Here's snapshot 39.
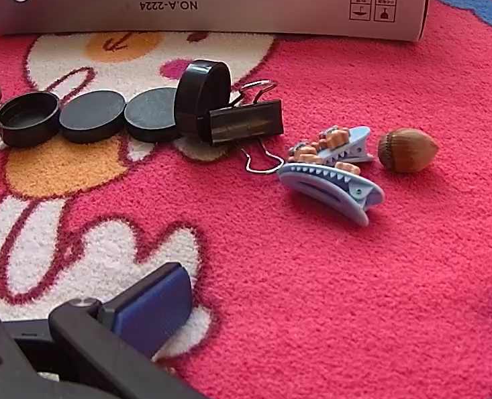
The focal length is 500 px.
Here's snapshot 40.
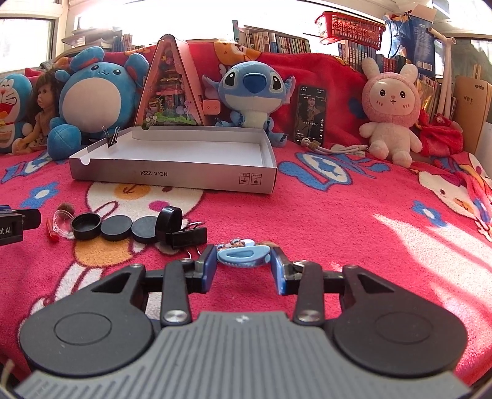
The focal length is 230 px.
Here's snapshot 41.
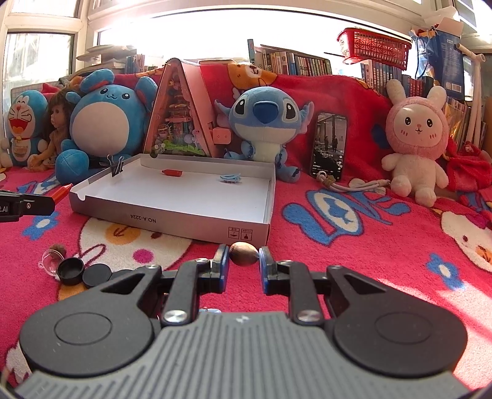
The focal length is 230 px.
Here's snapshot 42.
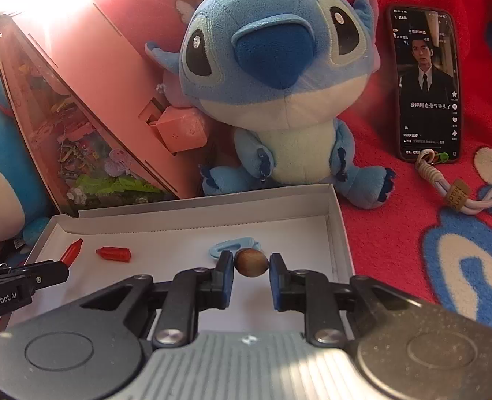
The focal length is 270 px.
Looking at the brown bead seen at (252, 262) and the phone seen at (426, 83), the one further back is the phone.
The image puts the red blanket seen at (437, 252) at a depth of 16.3 cm.
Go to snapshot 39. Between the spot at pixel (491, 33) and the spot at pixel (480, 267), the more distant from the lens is the spot at pixel (491, 33).
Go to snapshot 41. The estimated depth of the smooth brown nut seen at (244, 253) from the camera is 13.4 cm.
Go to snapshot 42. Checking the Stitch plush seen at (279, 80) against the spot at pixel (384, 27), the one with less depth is the Stitch plush seen at (279, 80).
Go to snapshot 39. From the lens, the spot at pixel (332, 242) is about 16.8 cm away.
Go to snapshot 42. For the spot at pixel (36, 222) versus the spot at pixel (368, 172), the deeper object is the spot at pixel (36, 222).
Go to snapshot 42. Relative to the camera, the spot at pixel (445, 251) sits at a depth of 16.0 cm.
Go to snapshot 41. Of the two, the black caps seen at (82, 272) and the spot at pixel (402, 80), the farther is the spot at pixel (402, 80).
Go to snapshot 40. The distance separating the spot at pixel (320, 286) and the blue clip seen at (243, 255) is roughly 7.6 cm.
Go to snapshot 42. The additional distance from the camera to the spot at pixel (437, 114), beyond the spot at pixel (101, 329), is 16.0 cm.
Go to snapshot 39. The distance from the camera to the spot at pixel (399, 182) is 18.8 cm.
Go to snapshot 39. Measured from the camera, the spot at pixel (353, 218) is 17.4 cm away.
